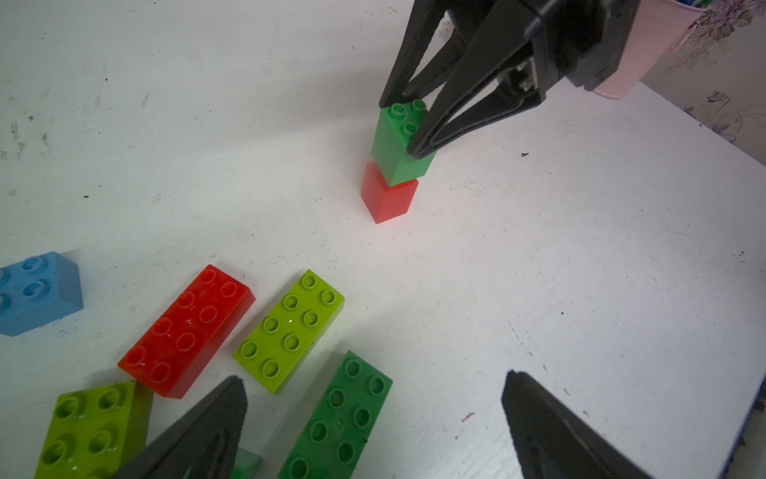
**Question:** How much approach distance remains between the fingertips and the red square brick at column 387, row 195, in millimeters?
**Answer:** Around 133 millimeters forward.

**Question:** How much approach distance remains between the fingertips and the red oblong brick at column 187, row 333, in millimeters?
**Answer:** Around 47 millimeters forward.

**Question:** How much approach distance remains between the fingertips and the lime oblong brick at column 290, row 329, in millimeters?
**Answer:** Around 58 millimeters forward.

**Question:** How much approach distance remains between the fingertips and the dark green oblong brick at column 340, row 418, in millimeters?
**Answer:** Around 25 millimeters forward.

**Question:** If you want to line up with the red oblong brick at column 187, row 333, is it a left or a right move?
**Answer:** Should be left.

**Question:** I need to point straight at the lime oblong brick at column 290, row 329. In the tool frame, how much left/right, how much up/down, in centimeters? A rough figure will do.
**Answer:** It's 5 centimeters left and 3 centimeters down.

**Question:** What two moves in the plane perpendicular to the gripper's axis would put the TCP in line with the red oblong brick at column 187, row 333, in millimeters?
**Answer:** It's 105 millimeters left and 23 millimeters down in the gripper's frame.

